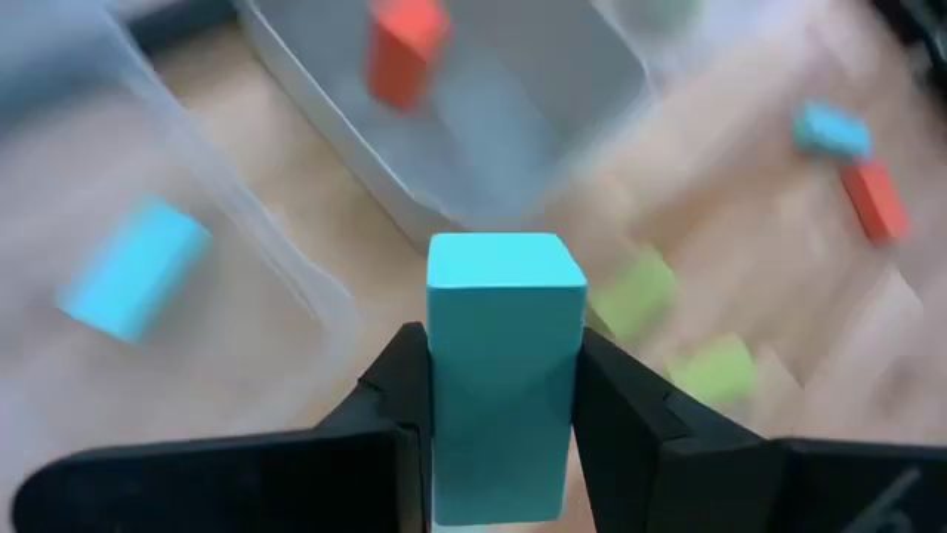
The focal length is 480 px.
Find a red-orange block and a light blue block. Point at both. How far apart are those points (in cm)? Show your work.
Red-orange block: pixel (395, 36), depth: about 22.5 cm
Light blue block: pixel (139, 267), depth: about 20.1 cm
Difference across the image: about 15.1 cm
Depth difference = 22.5 - 20.1 = 2.4 cm
Distance = sqrt(difference across the image^2 + depth difference^2) = sqrt(15.1^2 + 2.4^2) = 15.3 cm
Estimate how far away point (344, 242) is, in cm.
25.6
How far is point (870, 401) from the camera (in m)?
0.33
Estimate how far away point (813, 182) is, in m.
0.37
